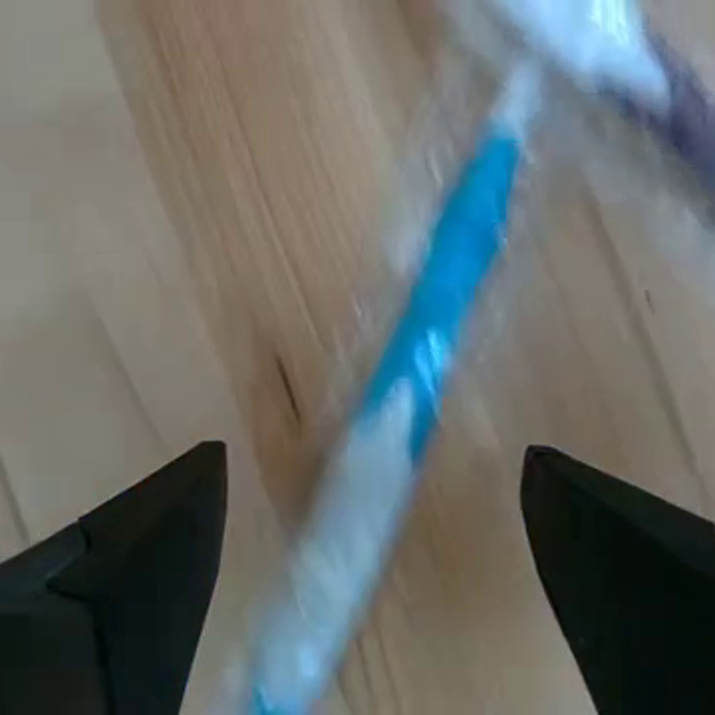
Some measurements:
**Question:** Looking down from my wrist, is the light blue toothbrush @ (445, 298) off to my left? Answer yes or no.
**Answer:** No

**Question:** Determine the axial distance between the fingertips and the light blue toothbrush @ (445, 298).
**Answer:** I'd say 0.7 in.

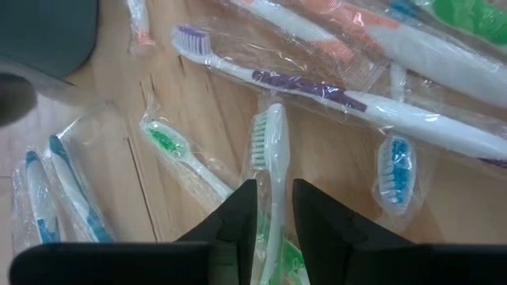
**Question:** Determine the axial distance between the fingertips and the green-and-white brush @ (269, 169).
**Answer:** I'd say 0.5 in.

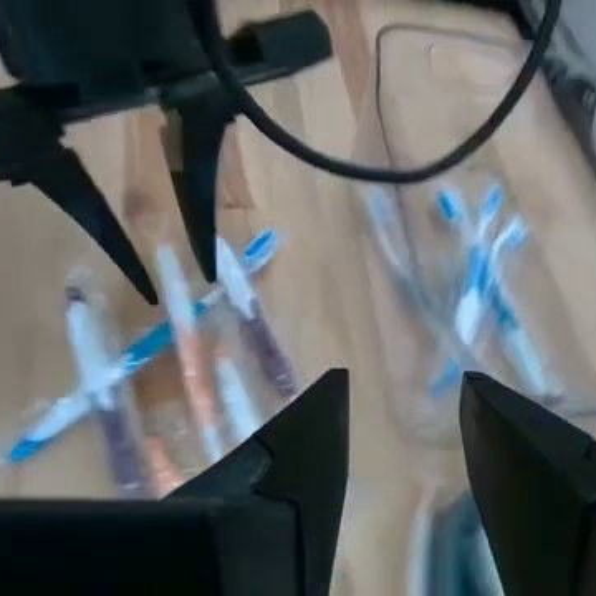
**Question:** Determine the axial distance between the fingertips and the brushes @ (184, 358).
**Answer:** I'd say 6.8 in.

